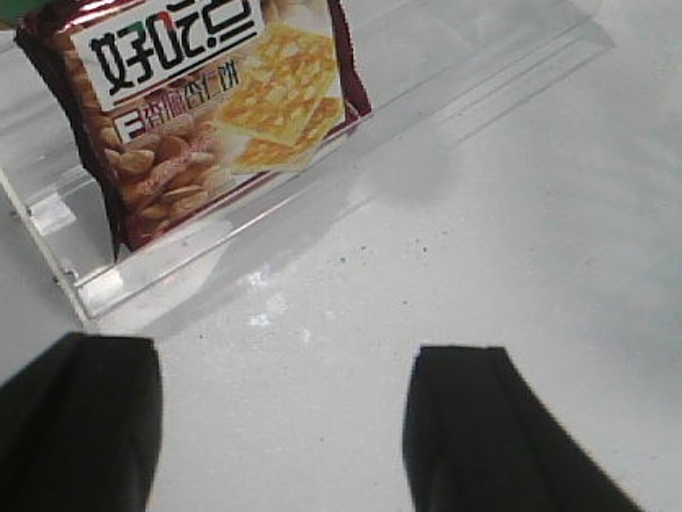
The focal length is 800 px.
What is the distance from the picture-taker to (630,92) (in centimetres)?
45.6

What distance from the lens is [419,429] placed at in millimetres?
108

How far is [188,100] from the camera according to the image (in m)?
0.334

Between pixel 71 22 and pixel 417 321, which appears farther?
pixel 417 321

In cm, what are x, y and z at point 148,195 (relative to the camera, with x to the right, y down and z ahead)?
(-8.5, -2.7, 34.8)

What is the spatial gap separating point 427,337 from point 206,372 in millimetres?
101

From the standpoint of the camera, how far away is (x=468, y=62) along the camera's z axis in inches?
18.27

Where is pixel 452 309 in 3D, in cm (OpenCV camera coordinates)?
(5.1, 2.5, 37.9)

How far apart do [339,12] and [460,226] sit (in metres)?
0.121

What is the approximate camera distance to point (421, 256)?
39.4cm

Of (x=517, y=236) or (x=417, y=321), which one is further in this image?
(x=517, y=236)

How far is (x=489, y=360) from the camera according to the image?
11.1 centimetres

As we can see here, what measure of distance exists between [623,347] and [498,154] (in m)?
0.118

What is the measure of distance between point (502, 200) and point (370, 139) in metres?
0.076

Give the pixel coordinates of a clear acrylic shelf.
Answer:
(484, 2)

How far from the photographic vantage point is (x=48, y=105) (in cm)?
43.5

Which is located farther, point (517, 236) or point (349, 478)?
point (517, 236)

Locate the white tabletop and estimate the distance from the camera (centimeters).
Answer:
[550, 231], 40.5 centimeters

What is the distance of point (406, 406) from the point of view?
115 mm
